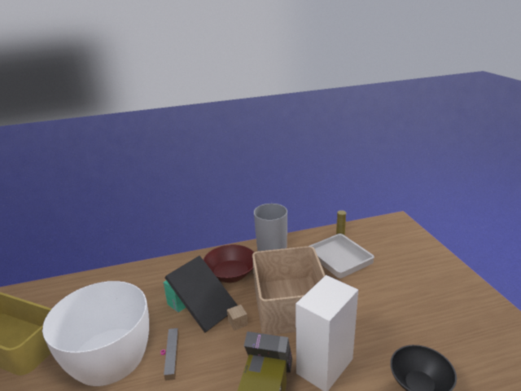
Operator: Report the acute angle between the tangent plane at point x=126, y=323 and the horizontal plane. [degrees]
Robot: 68
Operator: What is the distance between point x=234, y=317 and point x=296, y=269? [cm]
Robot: 21.5
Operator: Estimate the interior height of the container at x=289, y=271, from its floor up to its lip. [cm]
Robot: 9.2
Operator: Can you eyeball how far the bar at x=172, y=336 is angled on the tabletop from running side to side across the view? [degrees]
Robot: 83
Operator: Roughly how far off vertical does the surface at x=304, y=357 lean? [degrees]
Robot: 0
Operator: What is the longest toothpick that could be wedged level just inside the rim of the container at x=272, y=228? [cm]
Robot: 8.3
